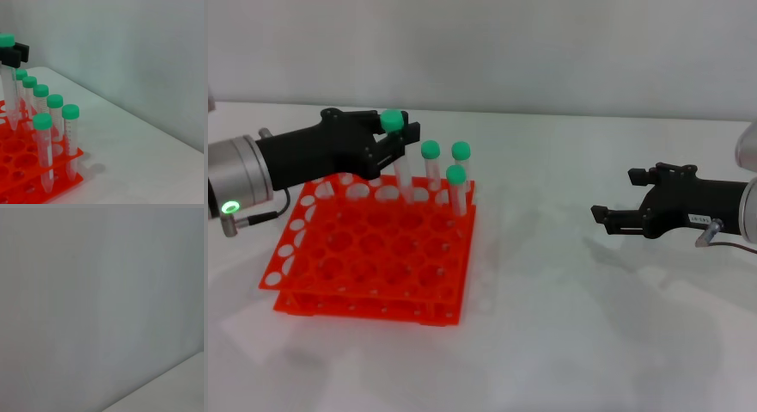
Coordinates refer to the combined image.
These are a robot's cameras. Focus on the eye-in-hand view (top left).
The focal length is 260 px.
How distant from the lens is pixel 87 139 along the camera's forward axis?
0.445m

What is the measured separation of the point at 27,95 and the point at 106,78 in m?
0.232

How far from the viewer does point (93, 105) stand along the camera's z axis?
1.834ft

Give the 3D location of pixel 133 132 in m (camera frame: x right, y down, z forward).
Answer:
(0.057, 0.056, 0.471)

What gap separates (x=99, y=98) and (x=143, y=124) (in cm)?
13.5

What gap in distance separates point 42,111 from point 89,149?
0.104 m

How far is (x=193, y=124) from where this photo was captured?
1.468 feet

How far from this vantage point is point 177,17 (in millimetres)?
411

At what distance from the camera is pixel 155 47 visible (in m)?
0.458

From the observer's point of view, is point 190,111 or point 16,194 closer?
point 16,194

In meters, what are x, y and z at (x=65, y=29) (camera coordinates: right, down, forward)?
(-0.092, -0.182, 0.645)

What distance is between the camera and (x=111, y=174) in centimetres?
37.3

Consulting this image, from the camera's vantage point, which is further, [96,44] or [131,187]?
[96,44]

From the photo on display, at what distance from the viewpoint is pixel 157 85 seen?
1.580ft

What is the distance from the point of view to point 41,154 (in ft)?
0.979

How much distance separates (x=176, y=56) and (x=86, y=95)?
0.241m

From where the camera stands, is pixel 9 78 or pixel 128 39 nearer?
pixel 9 78
